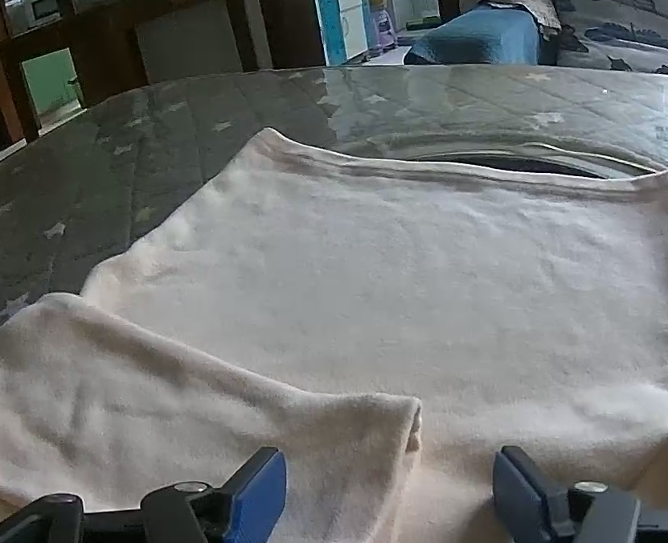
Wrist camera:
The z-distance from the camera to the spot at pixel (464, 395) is 19.8 centimetres.
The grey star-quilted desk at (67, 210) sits 43.8 centimetres from the camera.
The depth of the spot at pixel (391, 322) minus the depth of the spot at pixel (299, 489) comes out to 7.9 centimetres.
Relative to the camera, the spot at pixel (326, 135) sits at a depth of 44.7 centimetres.
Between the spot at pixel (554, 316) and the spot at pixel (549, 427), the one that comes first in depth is the spot at pixel (549, 427).
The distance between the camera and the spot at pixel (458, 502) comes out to 16.0 centimetres.
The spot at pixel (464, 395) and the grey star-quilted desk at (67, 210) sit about 36.2 centimetres from each other.
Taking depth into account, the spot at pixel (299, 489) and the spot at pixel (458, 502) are 4.6 centimetres apart.
